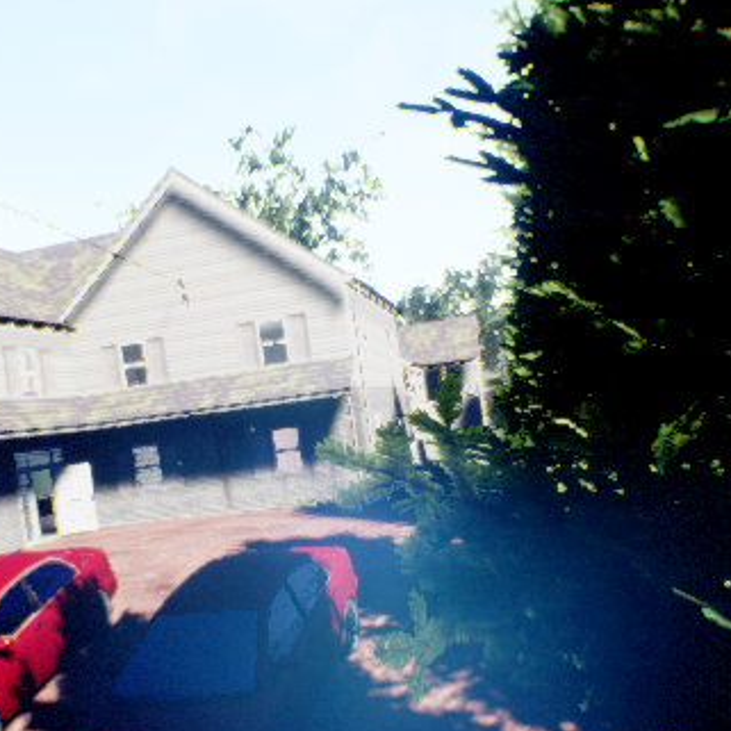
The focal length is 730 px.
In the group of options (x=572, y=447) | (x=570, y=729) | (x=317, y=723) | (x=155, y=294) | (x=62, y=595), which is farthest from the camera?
(x=155, y=294)

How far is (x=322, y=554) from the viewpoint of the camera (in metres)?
9.22

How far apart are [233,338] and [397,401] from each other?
9215 millimetres

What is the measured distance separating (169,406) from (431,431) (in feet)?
72.2

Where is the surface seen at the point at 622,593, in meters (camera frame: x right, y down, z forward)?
(0.97, 0.88, 2.75)

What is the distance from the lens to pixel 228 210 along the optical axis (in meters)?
23.7

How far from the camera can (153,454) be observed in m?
28.6

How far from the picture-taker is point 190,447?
79.0ft

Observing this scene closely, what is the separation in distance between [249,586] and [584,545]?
6.02 m

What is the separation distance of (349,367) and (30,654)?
48.5 feet

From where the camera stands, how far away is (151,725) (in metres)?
6.33

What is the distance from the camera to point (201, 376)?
2409 cm

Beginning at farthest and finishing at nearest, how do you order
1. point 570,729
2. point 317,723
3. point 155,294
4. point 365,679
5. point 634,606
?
point 155,294 > point 365,679 > point 317,723 > point 570,729 > point 634,606

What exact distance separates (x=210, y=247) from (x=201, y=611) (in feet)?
59.6

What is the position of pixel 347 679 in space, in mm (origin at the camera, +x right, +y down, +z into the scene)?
(-232, 3842, 8549)

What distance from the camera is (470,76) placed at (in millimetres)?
3622

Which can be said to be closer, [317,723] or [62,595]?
[317,723]

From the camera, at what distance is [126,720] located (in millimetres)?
6465

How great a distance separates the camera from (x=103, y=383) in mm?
24751

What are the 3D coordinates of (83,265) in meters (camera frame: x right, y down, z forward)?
(-11.16, -3.83, 28.57)

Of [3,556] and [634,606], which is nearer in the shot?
[634,606]

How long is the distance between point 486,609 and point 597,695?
50cm
